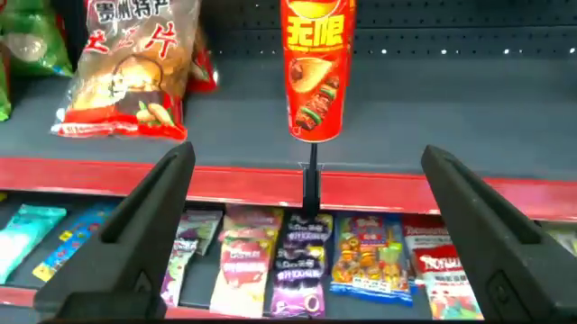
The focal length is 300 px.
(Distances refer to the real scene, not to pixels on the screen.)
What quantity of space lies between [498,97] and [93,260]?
490 millimetres

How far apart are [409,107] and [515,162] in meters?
0.138

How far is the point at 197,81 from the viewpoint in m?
0.455

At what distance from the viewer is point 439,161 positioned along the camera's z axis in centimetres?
11.3

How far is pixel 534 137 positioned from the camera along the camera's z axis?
1.093 feet

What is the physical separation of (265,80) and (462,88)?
294 millimetres

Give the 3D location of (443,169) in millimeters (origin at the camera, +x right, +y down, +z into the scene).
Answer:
(59, 1, 110)

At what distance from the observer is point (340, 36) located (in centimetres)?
26.8

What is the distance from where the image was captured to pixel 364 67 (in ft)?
1.630

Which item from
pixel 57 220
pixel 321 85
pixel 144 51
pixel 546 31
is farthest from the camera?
pixel 57 220

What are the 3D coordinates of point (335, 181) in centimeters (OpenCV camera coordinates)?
(5.1, 1.6, 30.1)

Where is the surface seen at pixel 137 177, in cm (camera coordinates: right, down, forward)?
(-17.5, 1.4, 34.8)

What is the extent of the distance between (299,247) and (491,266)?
63.7cm

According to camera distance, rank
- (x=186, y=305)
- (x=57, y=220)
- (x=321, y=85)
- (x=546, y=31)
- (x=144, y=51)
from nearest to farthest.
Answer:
(x=321, y=85)
(x=144, y=51)
(x=546, y=31)
(x=186, y=305)
(x=57, y=220)

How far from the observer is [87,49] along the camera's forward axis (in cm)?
38.9

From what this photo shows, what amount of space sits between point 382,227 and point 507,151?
0.405 m

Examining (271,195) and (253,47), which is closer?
(271,195)

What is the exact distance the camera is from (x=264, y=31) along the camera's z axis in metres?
0.517

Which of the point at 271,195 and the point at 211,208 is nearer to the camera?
the point at 271,195

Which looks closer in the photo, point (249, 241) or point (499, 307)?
point (499, 307)

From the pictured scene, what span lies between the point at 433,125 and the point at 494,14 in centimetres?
26.0

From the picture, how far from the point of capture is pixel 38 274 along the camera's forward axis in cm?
69.3

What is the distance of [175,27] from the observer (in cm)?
38.8
